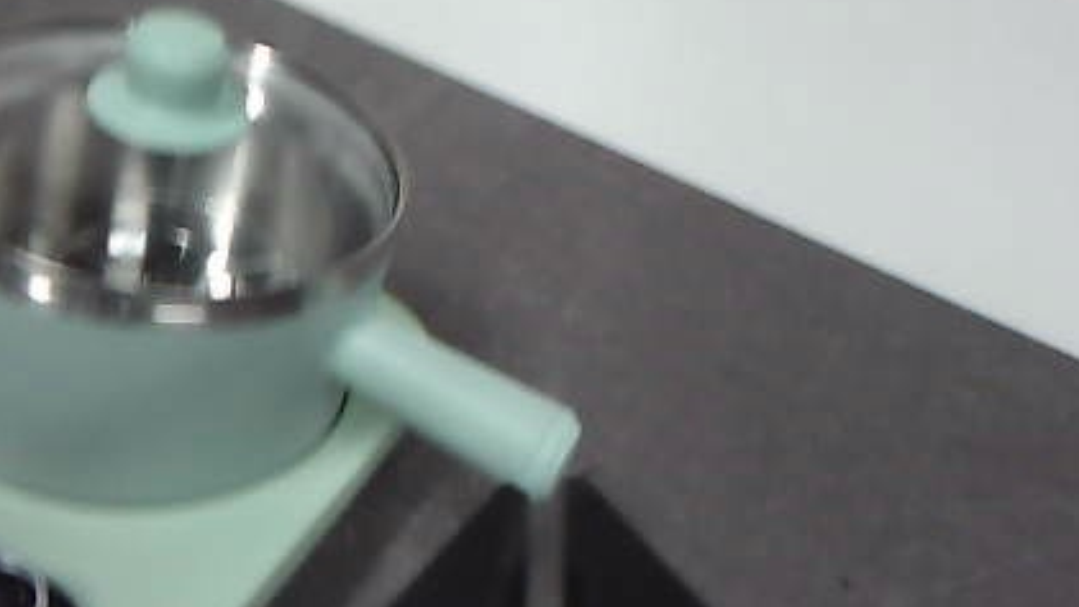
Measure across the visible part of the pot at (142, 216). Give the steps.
Physical span: about 14.4 cm
Edge pixels: (227, 43), (236, 486)
Span in pixels = sqrt((236 - 227)^2 + (486 - 43)^2) = 443 px
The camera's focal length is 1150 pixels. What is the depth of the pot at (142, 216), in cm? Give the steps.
Depth = focal length * physical span / span in pixels = 1150 * 14.4 / 443 = 37.4 cm
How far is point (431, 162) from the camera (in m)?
0.699
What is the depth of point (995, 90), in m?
0.698
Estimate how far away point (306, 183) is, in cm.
42.4
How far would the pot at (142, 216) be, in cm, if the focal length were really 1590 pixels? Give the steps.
Depth = focal length * physical span / span in pixels = 1590 * 14.4 / 443 = 51.7 cm
